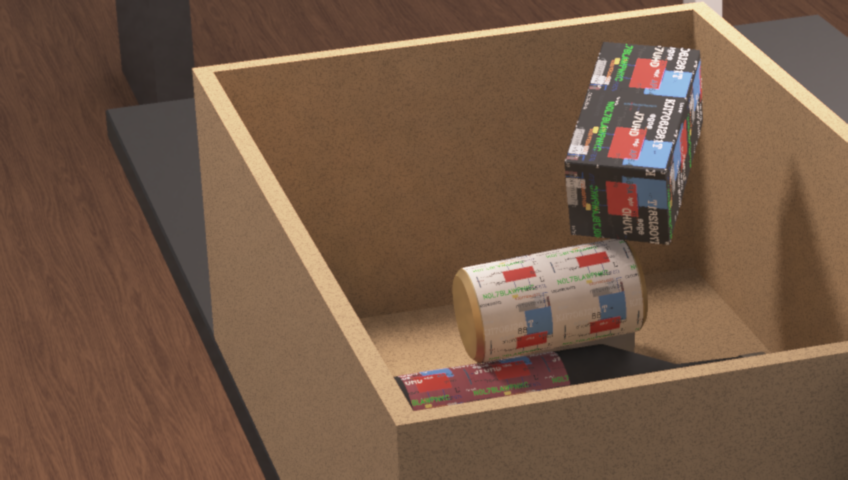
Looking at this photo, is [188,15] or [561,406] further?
[188,15]

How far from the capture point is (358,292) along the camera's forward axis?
2075 millimetres

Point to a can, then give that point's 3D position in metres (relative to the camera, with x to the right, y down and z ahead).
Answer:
[550, 300], at (0.085, 0.041, 1.811)

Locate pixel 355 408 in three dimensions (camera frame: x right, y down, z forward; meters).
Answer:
(-0.040, 0.097, 1.556)

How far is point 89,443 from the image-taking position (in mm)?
3931

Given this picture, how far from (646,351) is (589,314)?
20.1 cm

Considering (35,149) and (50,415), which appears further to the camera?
(35,149)

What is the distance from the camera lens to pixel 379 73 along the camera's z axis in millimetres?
2010

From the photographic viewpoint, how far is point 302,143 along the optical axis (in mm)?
2015

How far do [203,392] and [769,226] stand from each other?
219.6 centimetres

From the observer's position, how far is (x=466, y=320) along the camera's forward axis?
182.9 cm

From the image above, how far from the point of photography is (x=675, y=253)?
2135 mm

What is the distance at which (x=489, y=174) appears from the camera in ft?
6.777

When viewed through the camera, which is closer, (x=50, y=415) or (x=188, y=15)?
(x=50, y=415)

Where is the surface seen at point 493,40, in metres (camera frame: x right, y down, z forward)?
(0.052, -0.150, 2.024)

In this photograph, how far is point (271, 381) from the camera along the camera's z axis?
6.023 feet

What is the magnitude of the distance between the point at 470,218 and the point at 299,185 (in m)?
0.141

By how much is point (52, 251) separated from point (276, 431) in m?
2.787
